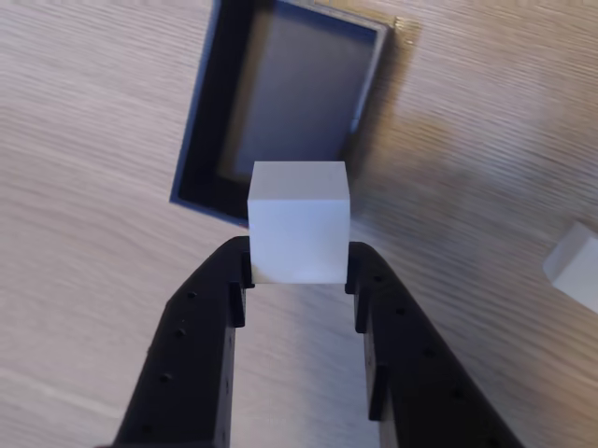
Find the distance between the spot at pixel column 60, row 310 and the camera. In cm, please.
Relative to the camera, the spot at pixel column 60, row 310 sits at a depth of 19.2 centimetres.
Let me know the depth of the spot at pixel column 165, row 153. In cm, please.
In this image, the depth of the spot at pixel column 165, row 153 is roughly 16.4 centimetres.
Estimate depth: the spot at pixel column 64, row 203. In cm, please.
The spot at pixel column 64, row 203 lies at roughly 17.8 centimetres from the camera.
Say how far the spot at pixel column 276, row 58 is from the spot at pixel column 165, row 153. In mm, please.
The spot at pixel column 165, row 153 lies at a distance from the spot at pixel column 276, row 58 of about 71 millimetres.
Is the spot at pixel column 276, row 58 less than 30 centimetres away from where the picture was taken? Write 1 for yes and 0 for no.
1
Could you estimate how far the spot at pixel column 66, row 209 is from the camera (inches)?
From the lens, the spot at pixel column 66, row 209 is about 7.0 inches away.
